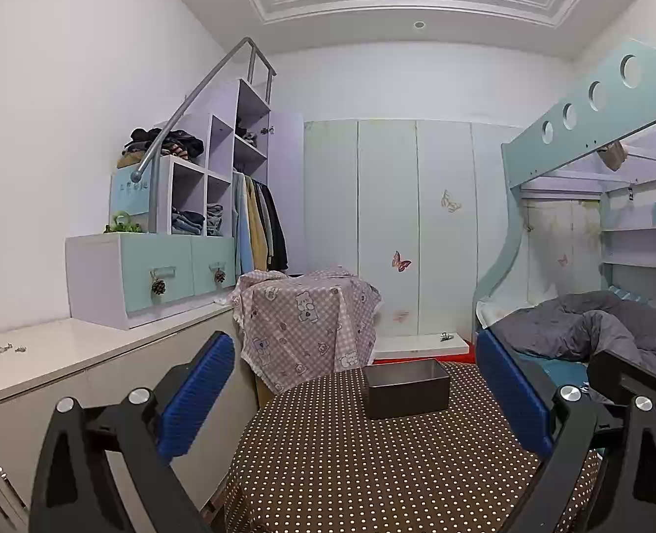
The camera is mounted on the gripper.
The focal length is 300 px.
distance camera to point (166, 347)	31.3 in.
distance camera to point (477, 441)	13.8 in.
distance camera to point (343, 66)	73.1 in.
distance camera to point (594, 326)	33.6 in.
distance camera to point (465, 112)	68.0 in.
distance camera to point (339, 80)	73.6 in.
